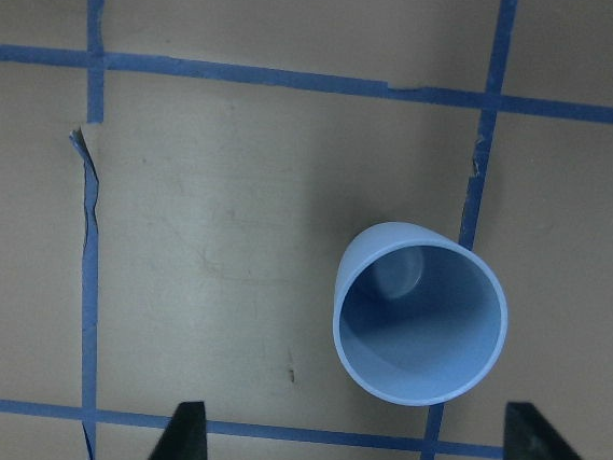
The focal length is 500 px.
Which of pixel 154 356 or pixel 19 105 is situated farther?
pixel 154 356

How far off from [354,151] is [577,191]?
0.14 metres

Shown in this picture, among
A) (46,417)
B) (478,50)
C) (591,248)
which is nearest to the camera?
(478,50)

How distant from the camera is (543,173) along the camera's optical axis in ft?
1.03

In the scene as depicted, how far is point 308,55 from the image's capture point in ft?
0.99

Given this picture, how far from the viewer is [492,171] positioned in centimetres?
31.5

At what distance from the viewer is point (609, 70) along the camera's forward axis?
0.989ft

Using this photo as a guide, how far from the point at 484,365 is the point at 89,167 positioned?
0.26m

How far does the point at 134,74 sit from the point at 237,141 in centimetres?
7.3

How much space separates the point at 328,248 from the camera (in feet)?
1.07

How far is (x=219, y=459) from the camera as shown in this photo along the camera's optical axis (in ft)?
1.17

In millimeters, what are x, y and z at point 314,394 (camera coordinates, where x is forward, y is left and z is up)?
(347, -5, -115)

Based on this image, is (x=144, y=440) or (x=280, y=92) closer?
(x=280, y=92)

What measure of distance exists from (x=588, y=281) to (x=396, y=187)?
0.473 ft

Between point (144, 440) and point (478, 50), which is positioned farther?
point (144, 440)

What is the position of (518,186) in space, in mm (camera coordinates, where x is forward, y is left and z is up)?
(317, -135, 27)

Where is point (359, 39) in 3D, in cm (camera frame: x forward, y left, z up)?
(30.0, -3.2, 11.4)

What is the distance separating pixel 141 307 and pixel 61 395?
0.292ft

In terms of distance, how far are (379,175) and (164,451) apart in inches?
9.09

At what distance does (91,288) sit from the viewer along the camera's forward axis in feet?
1.09

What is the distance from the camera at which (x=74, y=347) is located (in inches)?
13.43

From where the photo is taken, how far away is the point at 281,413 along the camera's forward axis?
0.35 meters

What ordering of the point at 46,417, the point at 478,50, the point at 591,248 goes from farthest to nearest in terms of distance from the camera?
the point at 46,417, the point at 591,248, the point at 478,50
